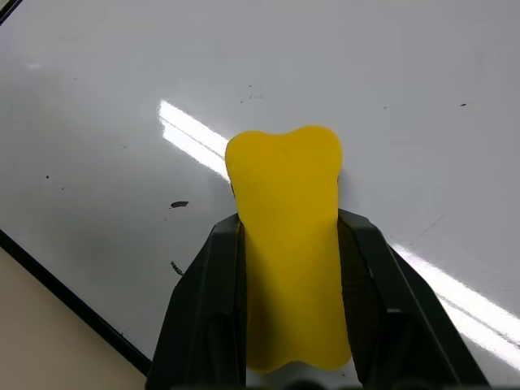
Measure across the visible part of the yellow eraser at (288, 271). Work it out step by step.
Real size ≈ 6.4 cm
Edges: (282, 134), (293, 361)
Apparent size = √((293 - 282)² + (361 - 134)²) = 227 px
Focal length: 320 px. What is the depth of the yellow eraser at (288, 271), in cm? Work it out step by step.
Depth = focal length × real size / apparent size = 320 × 6.4 / 227 = 9.0 cm
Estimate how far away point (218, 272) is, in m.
0.068
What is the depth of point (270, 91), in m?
0.122
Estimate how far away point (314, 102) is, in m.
0.120
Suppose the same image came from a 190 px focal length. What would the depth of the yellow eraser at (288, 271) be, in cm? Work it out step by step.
Depth = focal length × real size / apparent size = 190 × 6.4 / 227 = 5.4 cm
